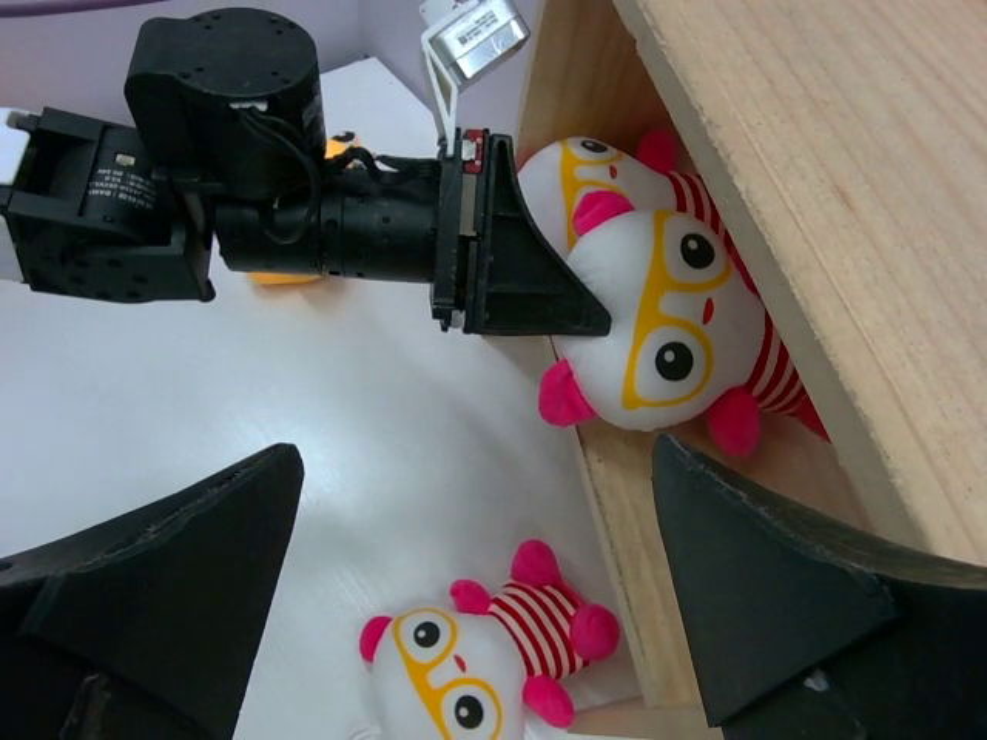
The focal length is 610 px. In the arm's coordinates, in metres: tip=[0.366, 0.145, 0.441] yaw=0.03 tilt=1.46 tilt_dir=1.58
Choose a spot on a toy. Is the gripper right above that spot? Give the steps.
Toy: at (457, 671)
Spot straight below the gripper: (418, 662)
Gap right in the image ≈ 0.028 m
Gap up in the image ≈ -0.006 m
Image right, in the arm's axes = (cos(yaw), sin(yaw)) = (cos(0.03), sin(0.03)) = (1.000, 0.030)
Image up, in the arm's axes = (-sin(yaw), cos(yaw)) = (-0.030, 1.000)
Move = gap right · image right + gap up · image up = 0.028 · (1.000, 0.030) + (-0.006) · (-0.030, 1.000) = (0.028, -0.005) m
New position = tip + move = (0.366, 0.145) + (0.028, -0.005) = (0.394, 0.140) m
Length of the move = √(0.028² + (-0.005)²) = 0.028 m
Lined up (within 0.02 m)? 0.028 ≥ 0.02, so no
